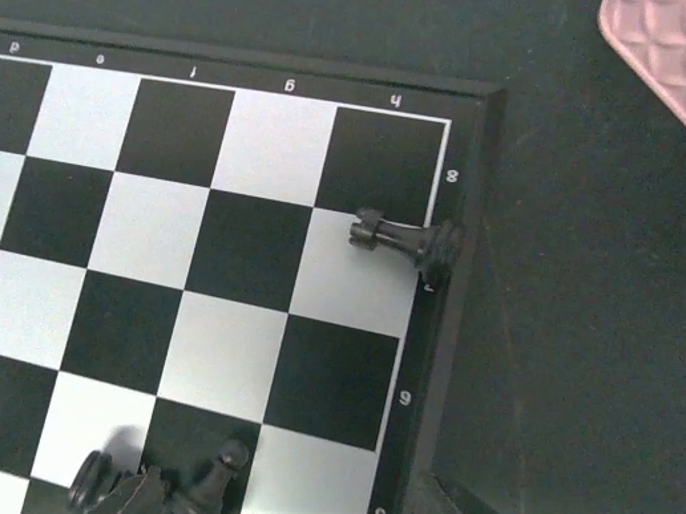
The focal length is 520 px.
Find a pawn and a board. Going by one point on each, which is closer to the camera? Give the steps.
Pawn: at (431, 246), depth ~ 12.8 cm
Board: at (107, 258), depth ~ 15.7 cm
Comparison: 12.8 < 15.7
Closer: pawn
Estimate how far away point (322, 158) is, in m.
0.15
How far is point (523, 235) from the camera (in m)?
0.15
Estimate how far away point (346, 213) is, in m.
0.15
